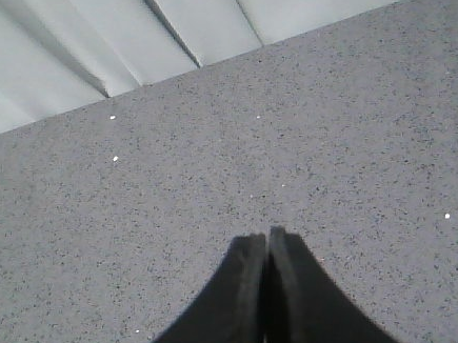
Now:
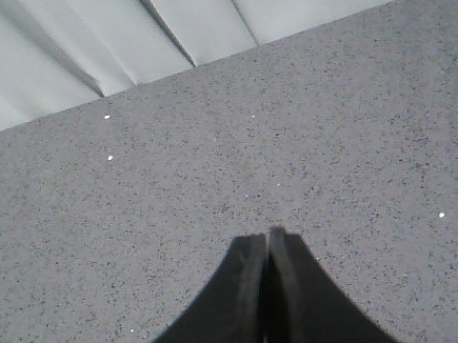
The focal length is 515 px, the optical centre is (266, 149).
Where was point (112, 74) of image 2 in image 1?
[117, 74]
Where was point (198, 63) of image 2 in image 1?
[203, 64]
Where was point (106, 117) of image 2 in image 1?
[112, 117]
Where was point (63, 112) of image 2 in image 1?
[69, 112]
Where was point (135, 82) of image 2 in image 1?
[140, 83]
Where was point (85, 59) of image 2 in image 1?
[91, 60]
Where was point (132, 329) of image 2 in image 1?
[137, 330]
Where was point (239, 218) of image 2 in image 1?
[244, 219]
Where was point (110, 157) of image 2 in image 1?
[115, 157]
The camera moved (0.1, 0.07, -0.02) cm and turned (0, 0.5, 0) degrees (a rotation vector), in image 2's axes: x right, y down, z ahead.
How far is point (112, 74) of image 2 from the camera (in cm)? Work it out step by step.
Match in image 1: (117, 74)
Lens distortion: small
With the camera's turn undone = (117, 74) rotated by (0, -0.5, 0) degrees = (112, 74)
Parallax in x = 112 − 112 = 0 px, too small to triangulate
Depth by eye ≈ 68.4 cm
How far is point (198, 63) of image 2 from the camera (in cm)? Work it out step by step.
Match in image 1: (203, 64)
Lens distortion: small
With the camera's turn undone = (203, 64) rotated by (0, -0.5, 0) degrees = (198, 64)
Parallax in y = 64 − 63 = 1 px, too small to triangulate
Depth by eye ≈ 67.8 cm
